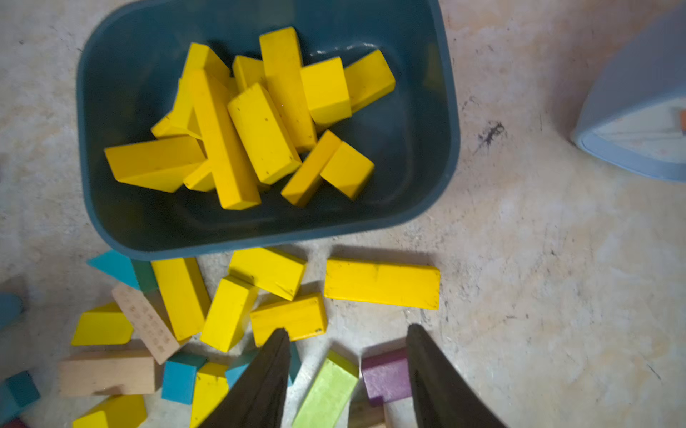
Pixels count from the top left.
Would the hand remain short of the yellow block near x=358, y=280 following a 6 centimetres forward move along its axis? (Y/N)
Y
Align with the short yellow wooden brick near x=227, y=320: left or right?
left
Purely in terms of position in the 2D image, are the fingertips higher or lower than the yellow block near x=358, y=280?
lower
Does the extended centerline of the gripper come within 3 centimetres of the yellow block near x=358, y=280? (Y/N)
N
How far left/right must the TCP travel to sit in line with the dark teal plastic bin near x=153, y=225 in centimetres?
left: 15.0
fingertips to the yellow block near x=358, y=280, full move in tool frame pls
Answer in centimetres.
right: 1.0, down: 4.5 and forward: 8.7
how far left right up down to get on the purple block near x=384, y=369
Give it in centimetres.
right: 3.0 and down: 10.0
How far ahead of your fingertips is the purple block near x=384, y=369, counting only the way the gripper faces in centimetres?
5.4
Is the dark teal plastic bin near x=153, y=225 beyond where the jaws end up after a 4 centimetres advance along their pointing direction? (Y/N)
Y
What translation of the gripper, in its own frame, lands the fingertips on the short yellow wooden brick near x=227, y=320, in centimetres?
left: 9.5, down: 7.0 and forward: 7.1
